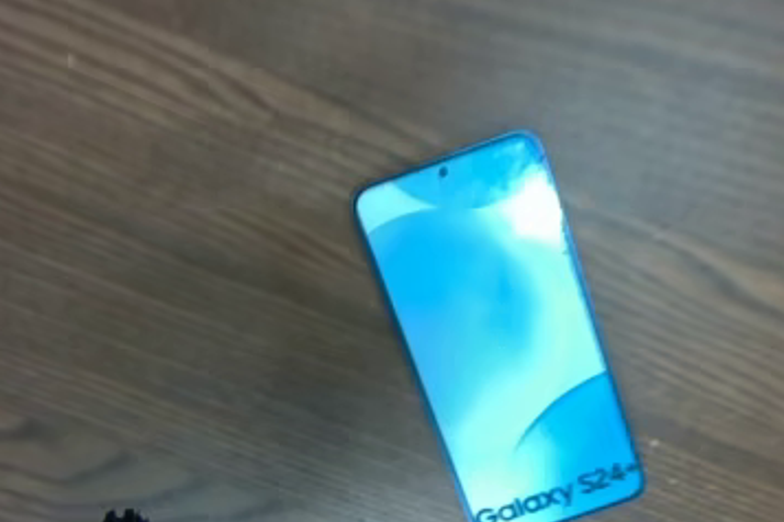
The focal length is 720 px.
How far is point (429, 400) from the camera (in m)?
0.286
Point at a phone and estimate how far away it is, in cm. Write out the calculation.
Location: (462, 224)
Endpoints: (441, 159), (565, 520)
Span in pixels = √((565 - 441)² + (520 - 159)²) = 382 px
Actual span ≈ 15.6 cm
Distance = focal length · actual span / span in pixels = 720 · 15.6 / 382 = 29.4 cm
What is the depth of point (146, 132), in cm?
26.8
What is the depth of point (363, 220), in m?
0.272
